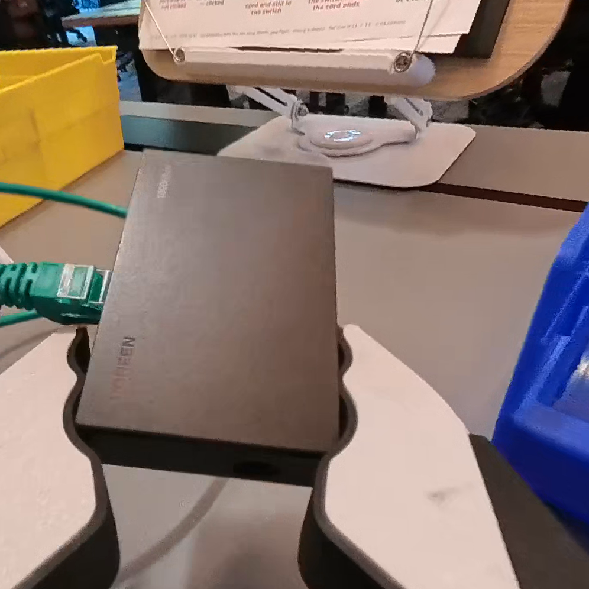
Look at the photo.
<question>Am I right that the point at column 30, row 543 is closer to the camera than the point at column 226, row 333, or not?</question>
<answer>yes</answer>
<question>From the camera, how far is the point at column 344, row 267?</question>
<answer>Approximately 34.3 centimeters.</answer>
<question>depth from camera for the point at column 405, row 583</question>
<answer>It's roughly 6.3 centimeters from the lens.</answer>
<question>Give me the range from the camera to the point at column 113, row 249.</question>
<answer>The camera is 37.2 centimeters from the point at column 113, row 249.</answer>
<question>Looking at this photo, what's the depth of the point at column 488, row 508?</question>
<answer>I'd estimate 7.8 centimeters.</answer>
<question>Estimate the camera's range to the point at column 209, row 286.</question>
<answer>The point at column 209, row 286 sits about 10.9 centimeters away.</answer>
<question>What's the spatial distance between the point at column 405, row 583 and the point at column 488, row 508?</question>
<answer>Best guess: 2.2 centimeters.</answer>
